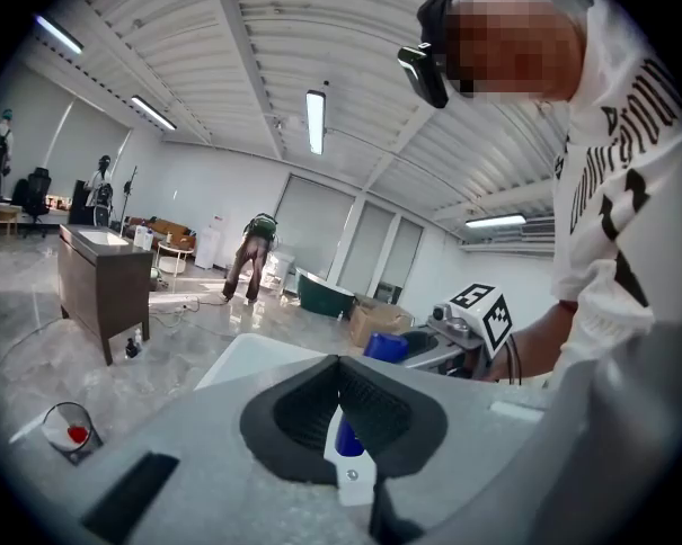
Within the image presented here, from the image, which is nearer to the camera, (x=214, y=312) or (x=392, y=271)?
(x=214, y=312)

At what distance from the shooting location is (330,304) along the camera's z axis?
319.1 centimetres

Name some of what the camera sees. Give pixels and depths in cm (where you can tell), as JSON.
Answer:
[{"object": "dark cabinet", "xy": [102, 285]}, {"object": "tub", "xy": [241, 355], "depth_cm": 69.7}]

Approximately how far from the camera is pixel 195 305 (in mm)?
1708

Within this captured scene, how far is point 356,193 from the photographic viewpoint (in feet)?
12.196

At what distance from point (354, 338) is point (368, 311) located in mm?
520

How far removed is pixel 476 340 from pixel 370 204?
409.8 cm

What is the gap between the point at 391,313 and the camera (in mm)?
2644

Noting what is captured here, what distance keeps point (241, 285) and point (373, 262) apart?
9.660 feet

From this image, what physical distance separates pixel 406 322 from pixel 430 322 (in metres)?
2.557

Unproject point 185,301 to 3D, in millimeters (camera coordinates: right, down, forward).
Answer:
(-1953, 362, 1676)

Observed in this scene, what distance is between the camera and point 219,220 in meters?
3.037

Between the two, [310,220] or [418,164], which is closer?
[418,164]

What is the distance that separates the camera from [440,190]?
275.7 cm

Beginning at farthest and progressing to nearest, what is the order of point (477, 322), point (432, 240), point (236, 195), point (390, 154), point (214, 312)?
1. point (432, 240)
2. point (236, 195)
3. point (390, 154)
4. point (214, 312)
5. point (477, 322)

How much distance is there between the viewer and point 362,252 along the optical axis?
156.13 inches

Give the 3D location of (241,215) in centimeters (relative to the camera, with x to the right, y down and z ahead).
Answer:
(-218.8, -126.6, 334.6)

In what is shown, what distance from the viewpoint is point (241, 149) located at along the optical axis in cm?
299.2
